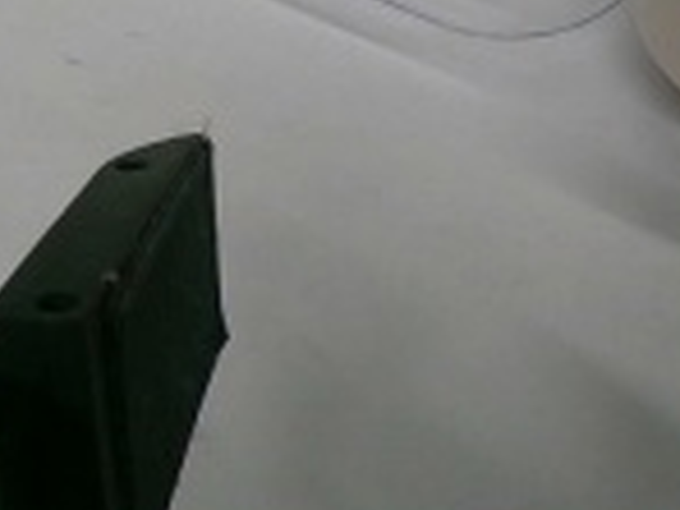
The range from the camera to the spot at pixel <296, 310> is 5.0 in.
Straight-line distance, the spot at pixel <296, 310> to the spot at pixel <590, 443>: 1.6 in.
The distance from the camera to the spot at pixel <98, 158> is 5.6 in.
The spot at pixel <438, 438> sits 4.7 in from the camera.
The actual distance between the spot at pixel <117, 255> and the spot at pixel <438, 438> is close to 2.2 in.
Between the spot at pixel <117, 255> and the spot at pixel <149, 25>, the lens is nearest to the spot at pixel <117, 255>.
